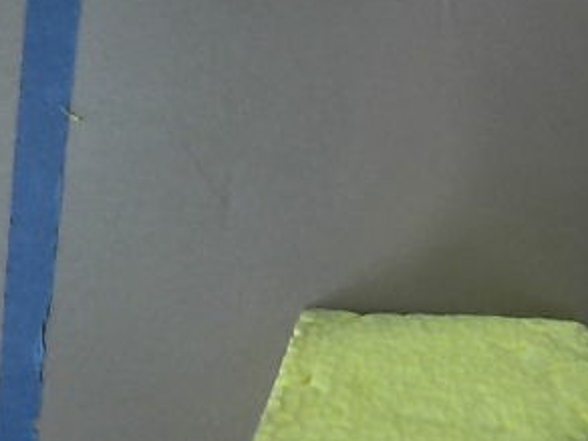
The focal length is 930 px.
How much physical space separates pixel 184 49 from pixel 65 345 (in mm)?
71

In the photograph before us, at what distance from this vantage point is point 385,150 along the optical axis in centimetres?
17.9

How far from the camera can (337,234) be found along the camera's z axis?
18.7cm

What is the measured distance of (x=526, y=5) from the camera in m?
0.164

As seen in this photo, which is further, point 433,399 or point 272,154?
point 272,154

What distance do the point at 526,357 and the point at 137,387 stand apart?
0.087m

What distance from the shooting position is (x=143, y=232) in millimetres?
194

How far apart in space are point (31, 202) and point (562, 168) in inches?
4.16

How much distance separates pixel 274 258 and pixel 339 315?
0.057 ft

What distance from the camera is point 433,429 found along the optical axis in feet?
0.488

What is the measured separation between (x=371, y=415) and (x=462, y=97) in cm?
6.1

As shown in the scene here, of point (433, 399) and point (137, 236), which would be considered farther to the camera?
point (137, 236)

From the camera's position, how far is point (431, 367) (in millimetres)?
169

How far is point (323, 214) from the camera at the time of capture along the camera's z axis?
0.185m

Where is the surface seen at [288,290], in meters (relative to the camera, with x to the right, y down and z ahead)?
(-0.001, 0.015, 0.193)

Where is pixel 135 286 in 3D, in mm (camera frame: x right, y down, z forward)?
(-33, 14, 199)

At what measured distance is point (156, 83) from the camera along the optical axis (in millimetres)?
182

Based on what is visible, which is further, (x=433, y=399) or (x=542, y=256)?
(x=542, y=256)

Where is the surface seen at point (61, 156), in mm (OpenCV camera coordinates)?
(-45, -12, 191)

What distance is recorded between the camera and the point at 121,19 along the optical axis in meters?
0.179

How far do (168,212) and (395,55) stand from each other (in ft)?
0.182
